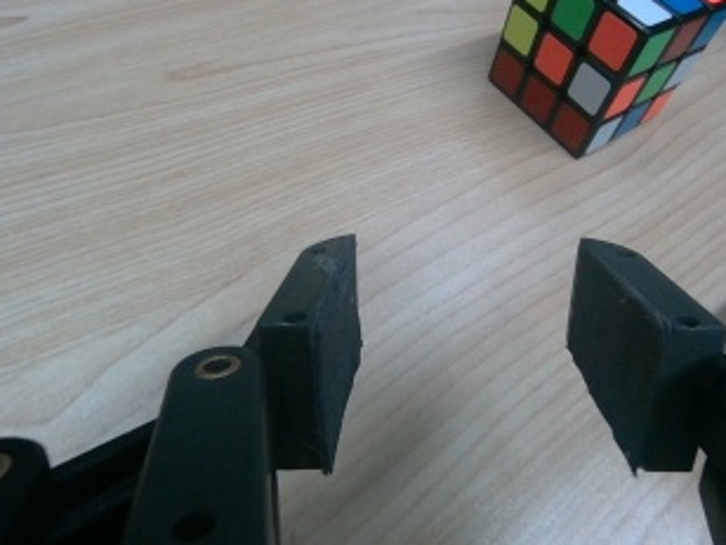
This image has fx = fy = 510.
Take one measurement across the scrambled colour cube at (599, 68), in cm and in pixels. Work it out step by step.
Actual span ≈ 7.8 cm
Edge pixels: (491, 68), (691, 68)
Apparent span = 691 - 491 = 200 px
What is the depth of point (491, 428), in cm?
14.0
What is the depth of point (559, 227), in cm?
18.4
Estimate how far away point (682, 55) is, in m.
0.187
